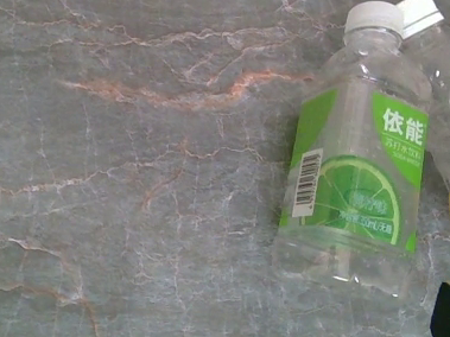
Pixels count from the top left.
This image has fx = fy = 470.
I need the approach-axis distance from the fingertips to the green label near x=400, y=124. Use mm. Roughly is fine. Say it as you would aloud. one hundred forty-one millimetres
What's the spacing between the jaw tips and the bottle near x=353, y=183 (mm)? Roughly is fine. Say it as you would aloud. one hundred forty-one millimetres
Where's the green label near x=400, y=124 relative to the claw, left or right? right
